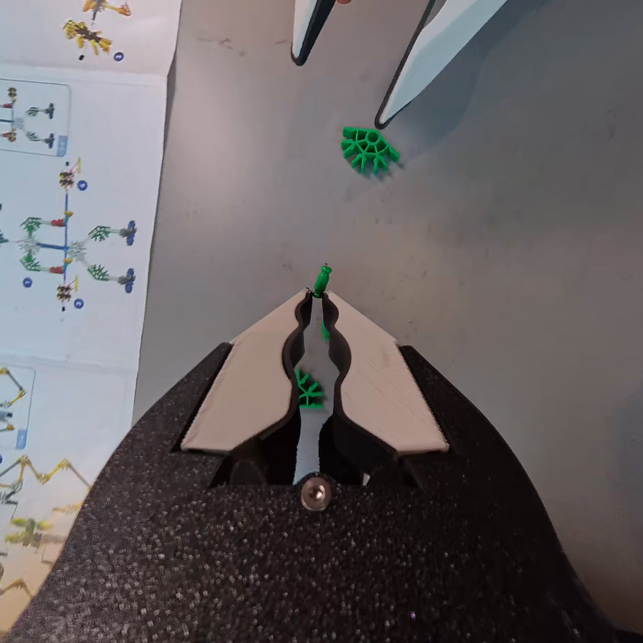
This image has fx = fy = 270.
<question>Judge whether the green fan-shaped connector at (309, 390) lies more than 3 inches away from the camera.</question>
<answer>yep</answer>
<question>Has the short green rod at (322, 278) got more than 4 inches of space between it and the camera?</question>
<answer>yep</answer>
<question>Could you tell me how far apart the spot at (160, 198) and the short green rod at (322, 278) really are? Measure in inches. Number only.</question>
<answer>4.9</answer>
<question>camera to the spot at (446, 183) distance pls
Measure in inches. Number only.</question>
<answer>6.6</answer>
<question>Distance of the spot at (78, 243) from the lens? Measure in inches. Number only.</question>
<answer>7.1</answer>
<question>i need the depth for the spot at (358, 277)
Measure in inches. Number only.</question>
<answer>6.8</answer>
